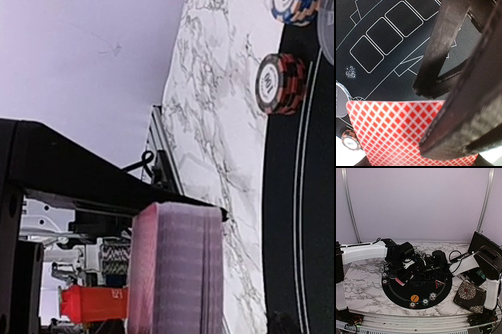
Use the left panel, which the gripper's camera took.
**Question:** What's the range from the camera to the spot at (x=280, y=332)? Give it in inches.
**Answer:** I'd say 3.3in.

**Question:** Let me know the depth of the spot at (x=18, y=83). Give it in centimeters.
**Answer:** Depth: 64.7cm.

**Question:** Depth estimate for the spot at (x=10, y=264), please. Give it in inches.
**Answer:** I'd say 4.6in.

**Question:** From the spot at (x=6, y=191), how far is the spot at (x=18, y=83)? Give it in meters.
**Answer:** Roughly 0.595m.

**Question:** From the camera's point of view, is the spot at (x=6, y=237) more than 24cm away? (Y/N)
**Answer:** N.

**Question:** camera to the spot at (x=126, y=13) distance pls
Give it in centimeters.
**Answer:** Somewhere near 59.1cm.

